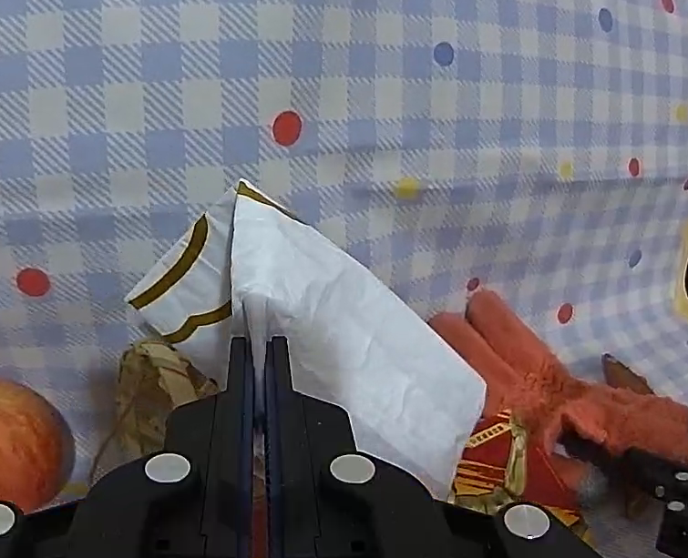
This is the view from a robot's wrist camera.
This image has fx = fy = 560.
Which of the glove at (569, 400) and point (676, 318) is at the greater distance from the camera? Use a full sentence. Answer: Of the glove at (569, 400) and point (676, 318), the more remote from the camera is point (676, 318).
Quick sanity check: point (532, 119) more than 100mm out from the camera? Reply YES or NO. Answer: YES
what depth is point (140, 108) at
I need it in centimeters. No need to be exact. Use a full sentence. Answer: In this image, the depth of point (140, 108) is roughly 20cm.
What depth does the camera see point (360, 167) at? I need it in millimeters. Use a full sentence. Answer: In camera coordinates, point (360, 167) has a depth of 254mm.
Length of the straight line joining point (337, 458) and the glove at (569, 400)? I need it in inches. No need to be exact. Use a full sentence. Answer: The Euclidean distance from point (337, 458) to the glove at (569, 400) measures 9in.
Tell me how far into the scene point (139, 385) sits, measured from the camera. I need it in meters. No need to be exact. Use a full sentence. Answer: From where the picture was taken, point (139, 385) is about 0.22m away.
